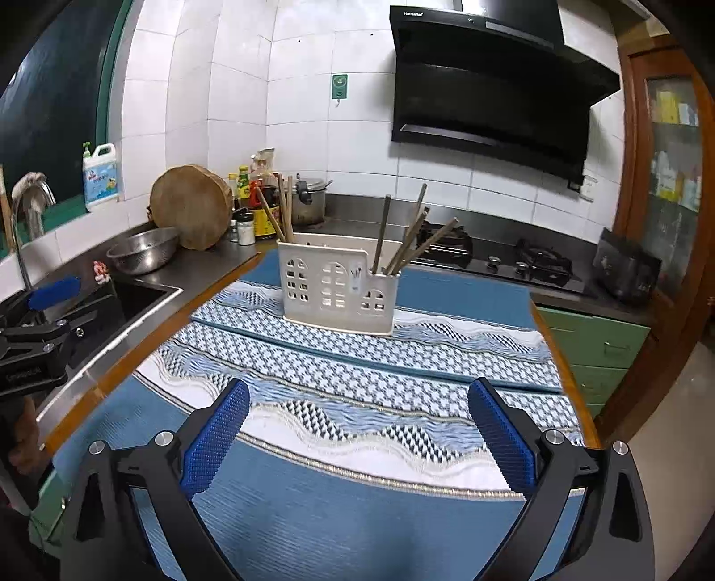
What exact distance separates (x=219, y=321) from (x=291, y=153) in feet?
3.378

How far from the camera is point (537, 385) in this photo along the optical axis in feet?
1.115

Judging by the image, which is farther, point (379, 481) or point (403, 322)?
point (403, 322)

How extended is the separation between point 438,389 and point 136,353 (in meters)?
0.506

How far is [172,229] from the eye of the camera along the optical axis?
2.625 ft

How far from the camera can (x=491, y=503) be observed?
20.5 centimetres

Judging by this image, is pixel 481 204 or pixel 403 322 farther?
pixel 481 204

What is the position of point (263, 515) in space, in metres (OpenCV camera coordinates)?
(-0.089, 0.203, 0.195)

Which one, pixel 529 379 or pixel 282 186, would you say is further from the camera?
pixel 282 186

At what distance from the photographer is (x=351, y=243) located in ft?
1.457

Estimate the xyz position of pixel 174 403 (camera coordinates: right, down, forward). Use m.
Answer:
(-0.246, 0.134, 0.296)

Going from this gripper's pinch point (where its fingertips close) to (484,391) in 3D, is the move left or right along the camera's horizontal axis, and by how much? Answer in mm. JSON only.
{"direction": "right", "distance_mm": 50}

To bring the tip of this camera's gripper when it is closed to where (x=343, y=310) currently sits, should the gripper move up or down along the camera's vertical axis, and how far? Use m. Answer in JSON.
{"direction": "up", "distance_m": 0.027}

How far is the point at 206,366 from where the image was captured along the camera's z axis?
1.200 feet

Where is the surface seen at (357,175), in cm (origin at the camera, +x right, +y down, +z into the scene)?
(0.6, -58.5, 115.6)

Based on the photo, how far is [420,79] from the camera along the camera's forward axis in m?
0.811

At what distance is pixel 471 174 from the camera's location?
3.401 ft

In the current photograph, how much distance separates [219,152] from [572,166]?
1.483 m

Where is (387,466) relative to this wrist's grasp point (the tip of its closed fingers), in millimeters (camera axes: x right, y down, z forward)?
(32, 136, 125)

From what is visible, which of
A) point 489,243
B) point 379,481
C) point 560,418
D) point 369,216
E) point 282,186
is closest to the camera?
point 379,481

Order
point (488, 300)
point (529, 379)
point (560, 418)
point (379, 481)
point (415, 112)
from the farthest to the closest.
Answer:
1. point (415, 112)
2. point (488, 300)
3. point (529, 379)
4. point (560, 418)
5. point (379, 481)

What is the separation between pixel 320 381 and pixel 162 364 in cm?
26.2

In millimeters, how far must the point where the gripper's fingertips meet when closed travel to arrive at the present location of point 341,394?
229

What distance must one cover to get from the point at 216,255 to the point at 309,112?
805mm

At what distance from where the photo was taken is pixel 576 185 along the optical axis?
89.8 cm

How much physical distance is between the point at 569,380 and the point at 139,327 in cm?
84.0

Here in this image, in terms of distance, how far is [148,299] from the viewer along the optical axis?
1.816 ft
